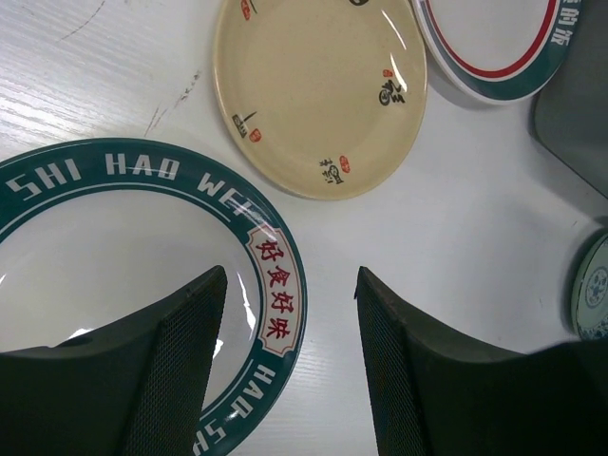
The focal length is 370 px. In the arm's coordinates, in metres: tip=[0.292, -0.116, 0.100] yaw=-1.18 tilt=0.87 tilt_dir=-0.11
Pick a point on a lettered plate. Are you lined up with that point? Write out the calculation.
Lettered plate: pixel (112, 222)
Where the gripper would land if it went straight down: (224, 240)
Gap right in the image ≈ -0.059 m
Gap up in the image ≈ 0.014 m
Image right, in the arm's axes = (cos(yaw), sin(yaw)) = (cos(-1.18), sin(-1.18)) = (0.381, -0.925)
Image up, in the arm's axes = (-sin(yaw), cos(yaw)) = (0.925, 0.381)
Move = gap right * image right + gap up * image up = -0.059 * (0.381, -0.925) + 0.014 * (0.925, 0.381) = (-0.010, 0.060) m
Goal = tip + move = (0.292, -0.116) + (-0.010, 0.060) = (0.282, -0.056) m
Distance to move = sqrt((-0.010)^2 + 0.060^2) = 0.061 m
Lined up (within 0.02 m)? 0.061 >= 0.02, so no
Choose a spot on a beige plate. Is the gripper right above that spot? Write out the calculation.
Beige plate: pixel (321, 78)
Where the gripper would land if it went straight down: (224, 240)
Gap right in the image ≈ 0.065 m
Gap up in the image ≈ 0.100 m
Image right, in the arm's axes = (cos(yaw), sin(yaw)) = (cos(-1.18), sin(-1.18)) = (0.381, -0.925)
Image up, in the arm's axes = (-sin(yaw), cos(yaw)) = (0.925, 0.381)
Move = gap right * image right + gap up * image up = 0.065 * (0.381, -0.925) + 0.100 * (0.925, 0.381) = (0.117, -0.022) m
Goal = tip + move = (0.292, -0.116) + (0.117, -0.022) = (0.409, -0.138) m
Distance to move = sqrt(0.117^2 + (-0.022)^2) = 0.119 m
Lined up (within 0.02 m)? 0.119 >= 0.02, so no
